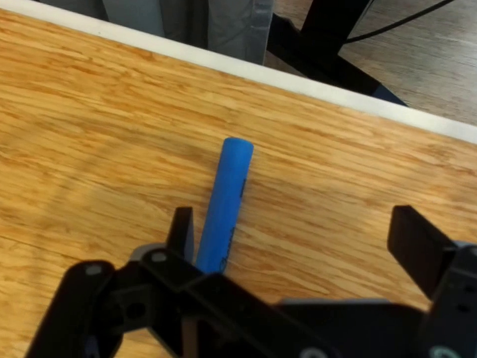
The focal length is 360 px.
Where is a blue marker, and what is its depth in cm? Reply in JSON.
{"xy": [220, 222], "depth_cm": 19.3}
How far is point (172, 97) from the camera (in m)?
0.229
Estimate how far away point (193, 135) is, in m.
0.224
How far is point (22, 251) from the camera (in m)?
0.206
